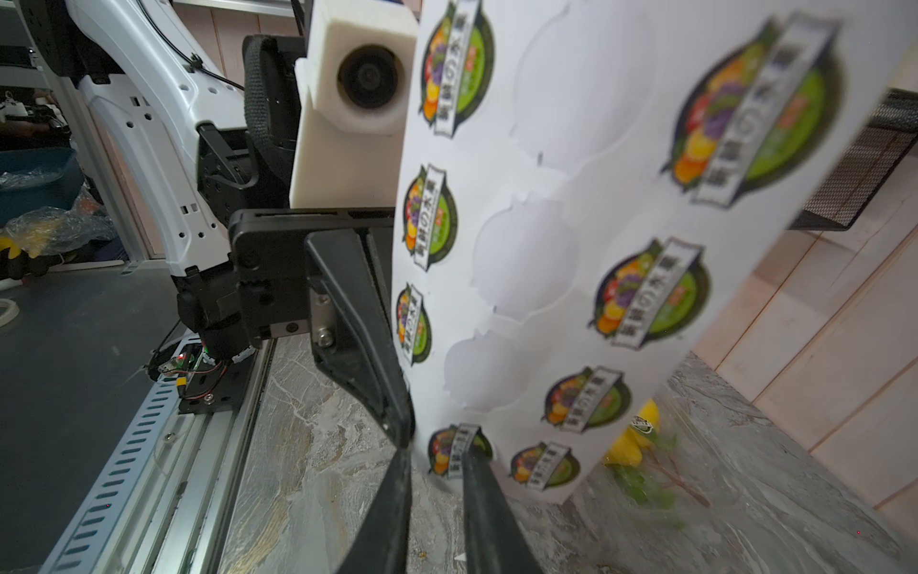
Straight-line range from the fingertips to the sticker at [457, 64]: 9.5 centimetres.
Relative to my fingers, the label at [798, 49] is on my right.
